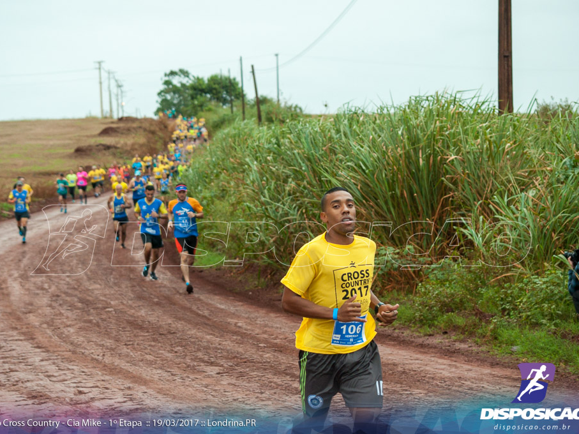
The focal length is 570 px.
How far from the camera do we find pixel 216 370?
696cm

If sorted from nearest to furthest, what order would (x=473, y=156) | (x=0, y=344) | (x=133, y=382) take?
(x=133, y=382) → (x=0, y=344) → (x=473, y=156)

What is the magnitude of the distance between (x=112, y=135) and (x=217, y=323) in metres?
64.7

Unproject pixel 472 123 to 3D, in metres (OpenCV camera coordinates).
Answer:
(3.44, -1.76, 10.84)

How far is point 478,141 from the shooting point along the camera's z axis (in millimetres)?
10283

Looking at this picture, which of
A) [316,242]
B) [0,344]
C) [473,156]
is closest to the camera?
[316,242]

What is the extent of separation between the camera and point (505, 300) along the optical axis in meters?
8.42

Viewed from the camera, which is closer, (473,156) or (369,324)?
(369,324)

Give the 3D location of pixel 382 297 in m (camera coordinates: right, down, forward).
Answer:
(1.63, 1.41, 10.13)

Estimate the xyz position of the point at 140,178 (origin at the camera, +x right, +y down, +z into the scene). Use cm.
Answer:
(-494, -128, 1883)

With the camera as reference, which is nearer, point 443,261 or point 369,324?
point 369,324

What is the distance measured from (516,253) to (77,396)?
21.2 feet

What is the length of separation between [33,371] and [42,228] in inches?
674

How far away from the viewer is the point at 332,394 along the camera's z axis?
380cm

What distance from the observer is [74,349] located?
7972mm

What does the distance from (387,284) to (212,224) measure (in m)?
7.81

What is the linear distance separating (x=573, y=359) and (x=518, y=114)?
6.19 m

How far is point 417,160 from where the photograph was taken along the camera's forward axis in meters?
10.4

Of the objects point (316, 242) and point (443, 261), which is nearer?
point (316, 242)

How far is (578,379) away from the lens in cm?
640

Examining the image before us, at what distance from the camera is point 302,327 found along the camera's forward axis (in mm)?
3974

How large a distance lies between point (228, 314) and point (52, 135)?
71417 mm

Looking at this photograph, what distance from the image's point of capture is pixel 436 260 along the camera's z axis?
10054 mm
